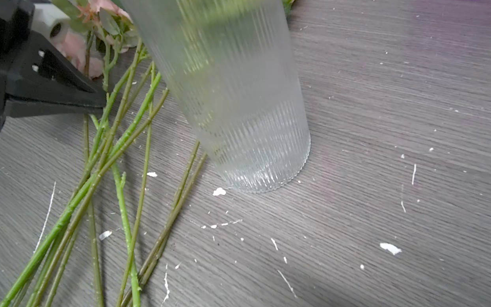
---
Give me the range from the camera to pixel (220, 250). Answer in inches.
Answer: 7.9
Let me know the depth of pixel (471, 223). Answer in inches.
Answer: 6.2
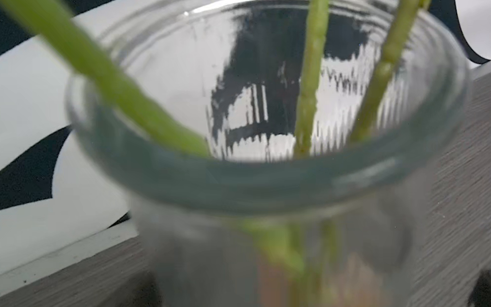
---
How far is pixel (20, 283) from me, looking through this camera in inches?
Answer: 11.1
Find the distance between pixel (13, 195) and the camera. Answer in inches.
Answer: 10.8
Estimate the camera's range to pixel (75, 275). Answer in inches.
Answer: 10.7
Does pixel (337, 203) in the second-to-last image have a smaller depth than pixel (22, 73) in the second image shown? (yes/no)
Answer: Yes
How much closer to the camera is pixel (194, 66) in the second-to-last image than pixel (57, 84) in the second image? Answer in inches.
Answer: 4.1
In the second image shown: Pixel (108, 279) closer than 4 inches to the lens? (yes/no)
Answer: No
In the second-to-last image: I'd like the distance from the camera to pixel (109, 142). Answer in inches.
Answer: 11.2
